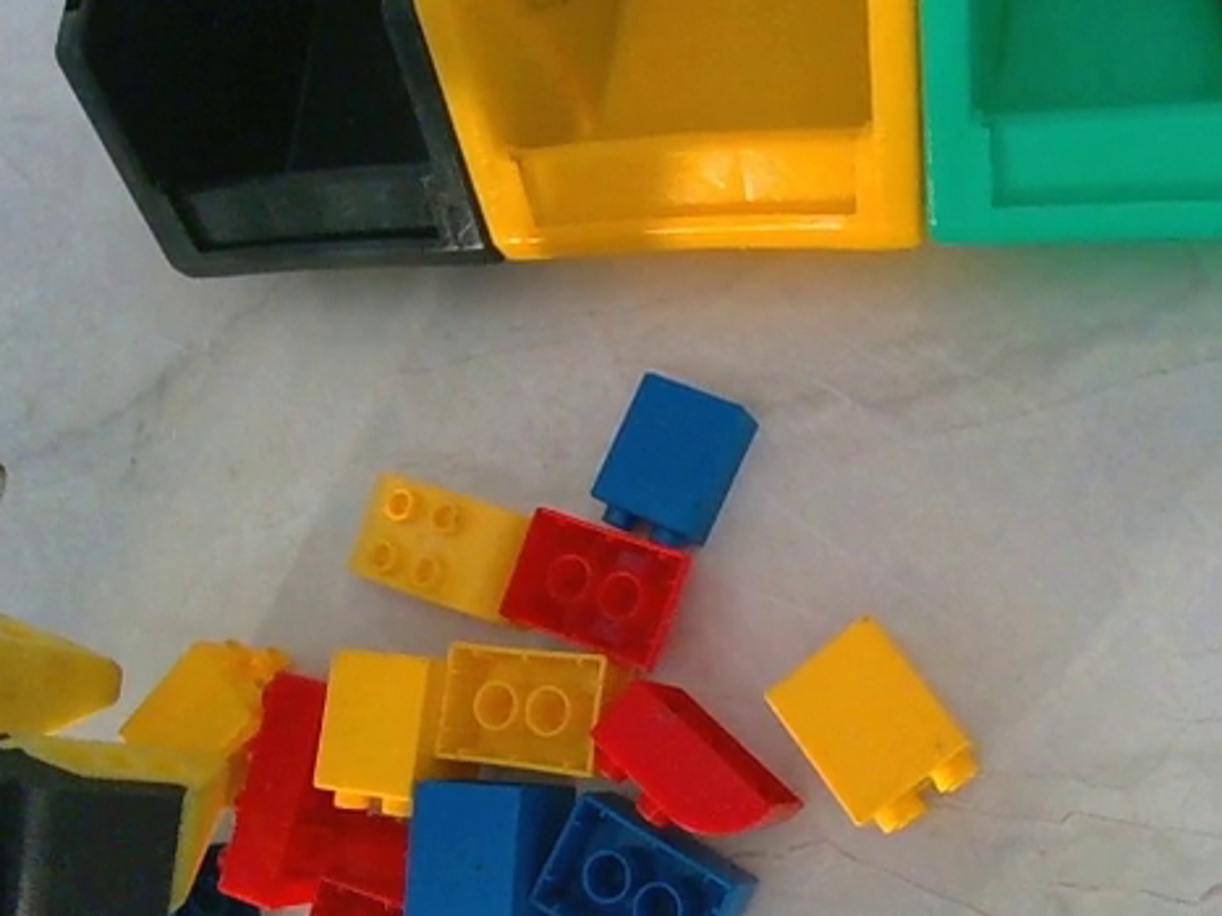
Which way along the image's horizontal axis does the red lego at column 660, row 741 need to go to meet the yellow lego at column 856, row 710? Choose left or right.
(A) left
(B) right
(B) right
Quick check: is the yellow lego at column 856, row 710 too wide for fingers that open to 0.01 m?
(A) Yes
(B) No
(A) Yes
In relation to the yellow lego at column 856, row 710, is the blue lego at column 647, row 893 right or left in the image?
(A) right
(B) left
(B) left
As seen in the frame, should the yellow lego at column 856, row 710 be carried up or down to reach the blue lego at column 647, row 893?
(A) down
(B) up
(A) down
